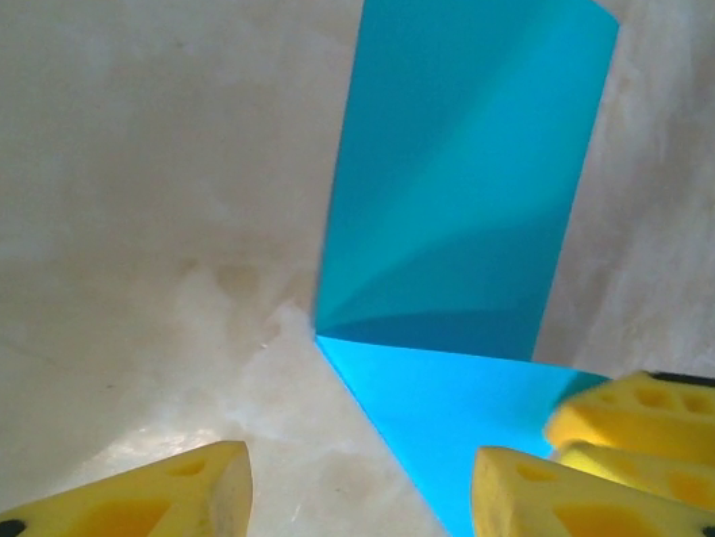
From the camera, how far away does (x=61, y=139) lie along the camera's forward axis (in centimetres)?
7.9

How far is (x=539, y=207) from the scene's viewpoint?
168 millimetres

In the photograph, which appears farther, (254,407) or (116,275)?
(254,407)

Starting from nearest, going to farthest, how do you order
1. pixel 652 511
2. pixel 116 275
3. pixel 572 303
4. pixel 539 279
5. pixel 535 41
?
pixel 652 511 → pixel 116 275 → pixel 535 41 → pixel 539 279 → pixel 572 303

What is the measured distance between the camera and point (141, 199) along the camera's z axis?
0.089 m

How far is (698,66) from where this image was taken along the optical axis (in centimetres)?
21.8

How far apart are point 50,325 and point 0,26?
4.4cm

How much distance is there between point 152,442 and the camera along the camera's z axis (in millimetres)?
101

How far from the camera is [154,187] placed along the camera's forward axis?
0.090 meters

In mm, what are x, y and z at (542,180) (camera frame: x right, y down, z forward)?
(57, -27, 165)

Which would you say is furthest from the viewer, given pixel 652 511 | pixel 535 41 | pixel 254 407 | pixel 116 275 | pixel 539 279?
pixel 539 279

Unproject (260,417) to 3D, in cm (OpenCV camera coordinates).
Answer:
(-2.2, 3.3, 11.7)

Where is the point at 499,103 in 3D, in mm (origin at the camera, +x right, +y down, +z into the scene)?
(38, -44, 142)

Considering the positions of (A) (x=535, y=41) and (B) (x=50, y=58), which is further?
(A) (x=535, y=41)

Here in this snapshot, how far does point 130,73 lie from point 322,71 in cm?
3.7

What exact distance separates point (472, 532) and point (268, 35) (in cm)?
18.2

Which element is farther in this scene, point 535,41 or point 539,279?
point 539,279

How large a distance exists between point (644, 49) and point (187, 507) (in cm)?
20.0

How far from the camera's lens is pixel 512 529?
7.1 cm

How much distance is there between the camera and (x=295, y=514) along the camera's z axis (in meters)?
0.133

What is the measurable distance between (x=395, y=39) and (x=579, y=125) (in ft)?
0.276

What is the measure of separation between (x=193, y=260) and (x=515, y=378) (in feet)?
0.370

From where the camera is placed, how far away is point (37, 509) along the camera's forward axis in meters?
0.066
